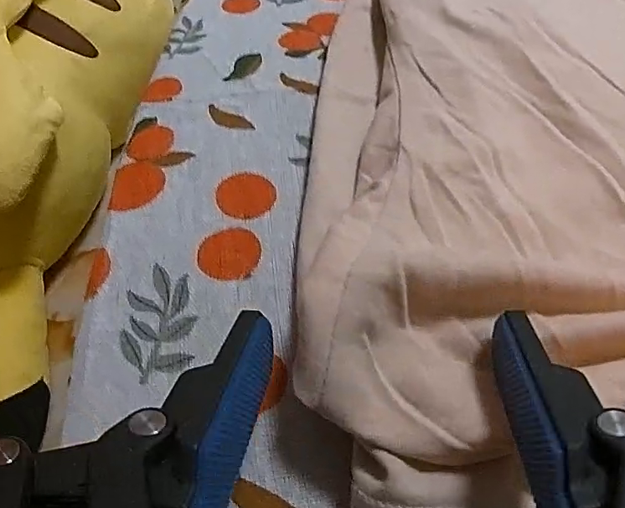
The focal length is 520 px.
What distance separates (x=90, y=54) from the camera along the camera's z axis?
403mm

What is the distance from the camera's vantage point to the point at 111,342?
0.442ft

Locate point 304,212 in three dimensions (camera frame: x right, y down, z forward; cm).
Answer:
(-0.2, -1.2, 15.7)

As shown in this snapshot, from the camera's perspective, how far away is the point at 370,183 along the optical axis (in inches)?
6.17

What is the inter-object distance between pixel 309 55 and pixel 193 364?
0.138 metres

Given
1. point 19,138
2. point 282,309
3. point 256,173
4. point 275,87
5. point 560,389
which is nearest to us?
point 560,389

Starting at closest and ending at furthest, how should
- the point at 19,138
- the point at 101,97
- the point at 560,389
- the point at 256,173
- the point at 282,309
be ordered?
the point at 560,389
the point at 282,309
the point at 256,173
the point at 19,138
the point at 101,97

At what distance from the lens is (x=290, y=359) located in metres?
0.133

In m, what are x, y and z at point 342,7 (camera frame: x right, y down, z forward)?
(0.012, -0.120, 0.233)

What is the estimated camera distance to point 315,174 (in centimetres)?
16.3

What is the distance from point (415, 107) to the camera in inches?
6.79

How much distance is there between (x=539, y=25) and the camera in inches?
8.53

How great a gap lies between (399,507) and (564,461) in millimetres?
44

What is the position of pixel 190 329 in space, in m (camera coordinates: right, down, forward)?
(-0.033, 0.021, 0.138)

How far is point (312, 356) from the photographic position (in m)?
0.122

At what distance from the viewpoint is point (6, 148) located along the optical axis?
285 millimetres

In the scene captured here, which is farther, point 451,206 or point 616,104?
point 616,104

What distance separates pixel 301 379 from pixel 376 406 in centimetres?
1.9

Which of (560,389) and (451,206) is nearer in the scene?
(560,389)

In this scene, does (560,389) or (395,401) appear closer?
(560,389)

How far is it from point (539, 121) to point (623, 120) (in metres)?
0.044

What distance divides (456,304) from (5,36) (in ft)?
1.227

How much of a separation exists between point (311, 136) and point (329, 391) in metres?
0.095
